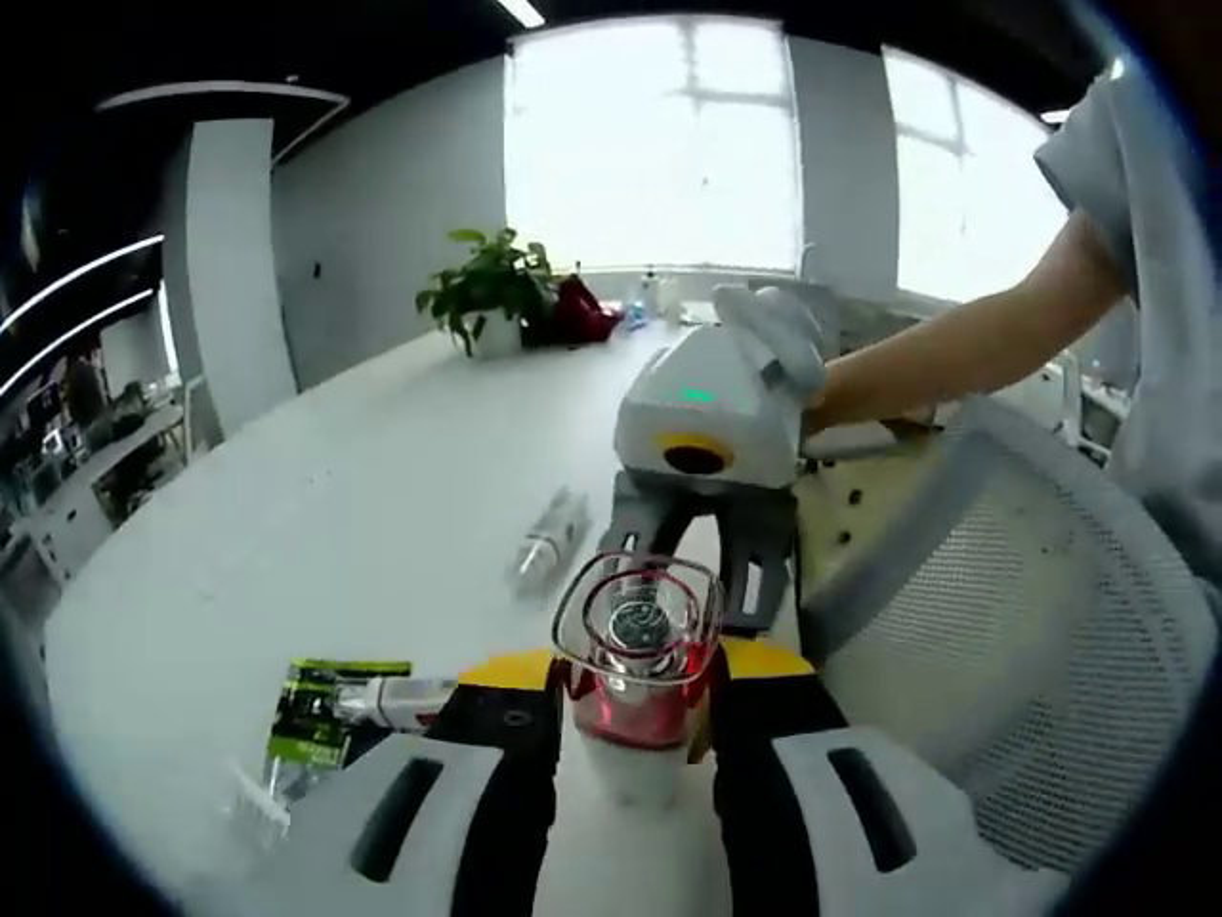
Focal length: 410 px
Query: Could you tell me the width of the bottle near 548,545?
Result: Looks like 4.0 cm.
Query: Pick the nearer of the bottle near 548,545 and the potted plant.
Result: Going with the bottle.
